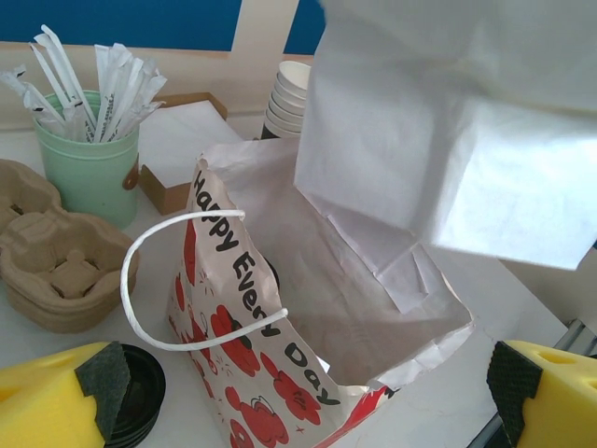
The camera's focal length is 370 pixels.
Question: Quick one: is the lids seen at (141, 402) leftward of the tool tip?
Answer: Yes.

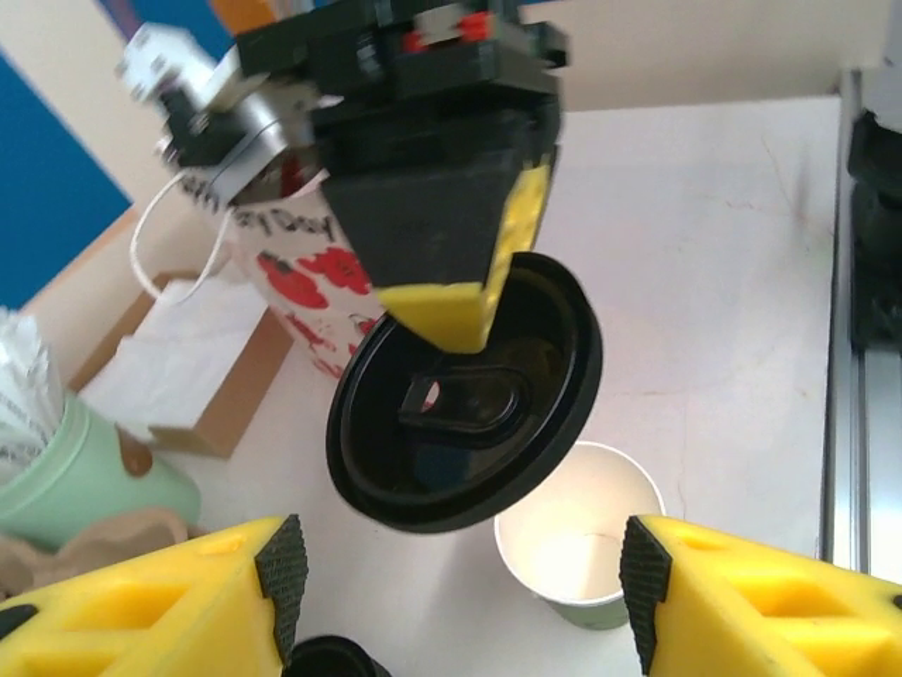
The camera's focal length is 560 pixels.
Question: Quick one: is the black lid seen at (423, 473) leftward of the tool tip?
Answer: Yes.

